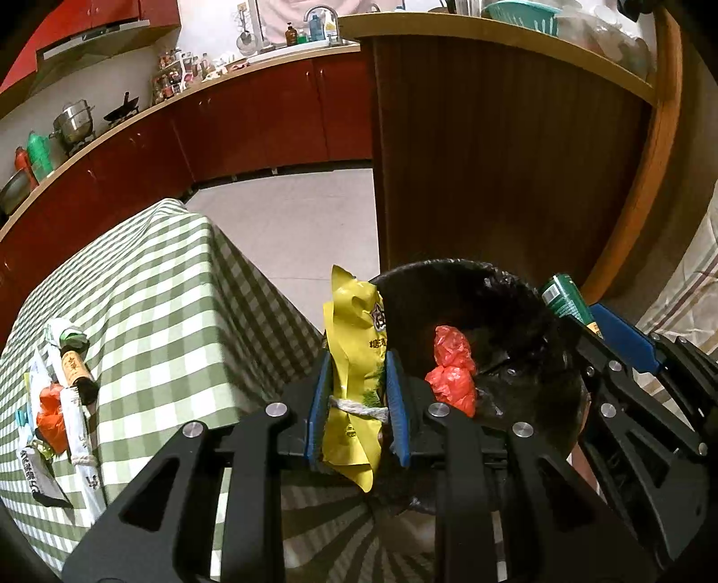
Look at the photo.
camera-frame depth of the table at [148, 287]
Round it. 19 centimetres
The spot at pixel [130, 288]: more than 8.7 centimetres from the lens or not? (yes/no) yes
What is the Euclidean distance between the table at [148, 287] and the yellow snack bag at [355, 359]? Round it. 20 centimetres
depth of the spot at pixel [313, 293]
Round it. 100 centimetres
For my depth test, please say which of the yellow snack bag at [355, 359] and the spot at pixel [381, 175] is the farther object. the spot at pixel [381, 175]
